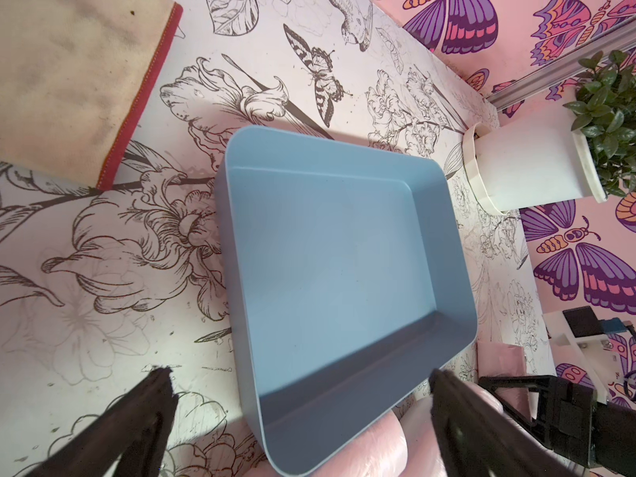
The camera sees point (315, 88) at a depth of 26.2 centimetres.
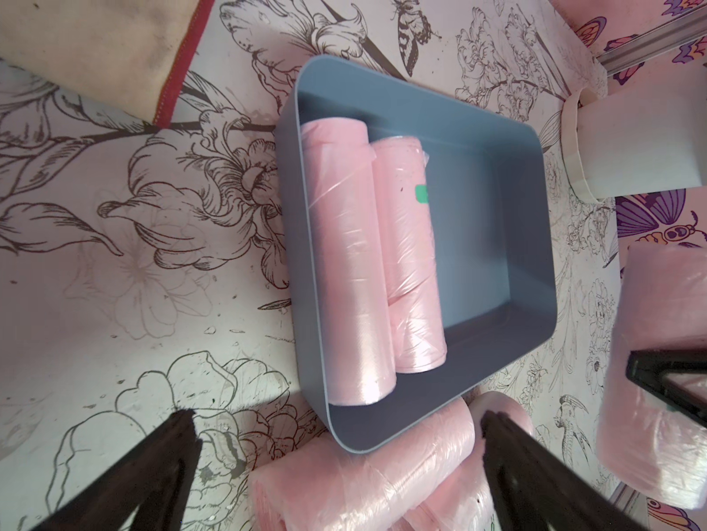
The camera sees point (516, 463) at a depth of 8.1 centimetres.
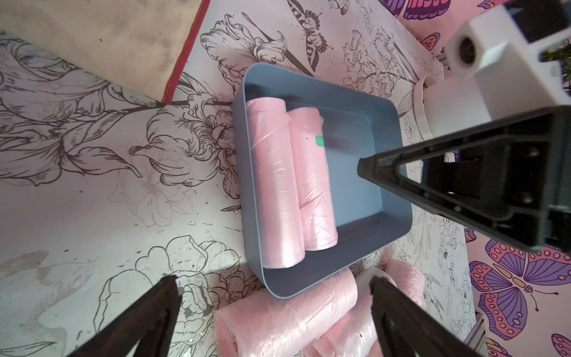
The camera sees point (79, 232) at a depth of 12.6 centimetres.
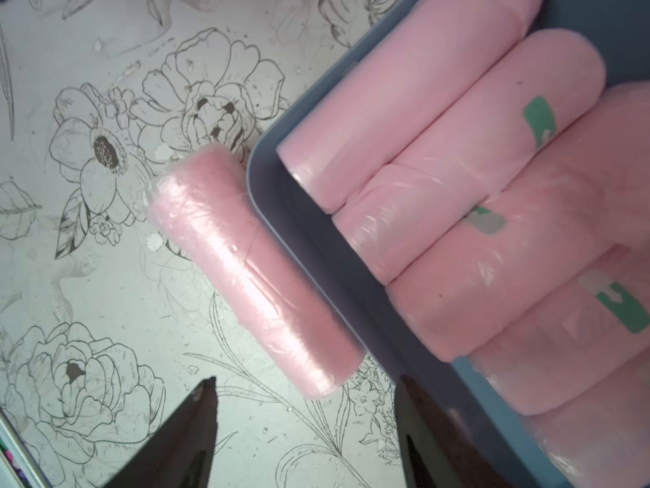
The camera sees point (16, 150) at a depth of 18.1 centimetres.
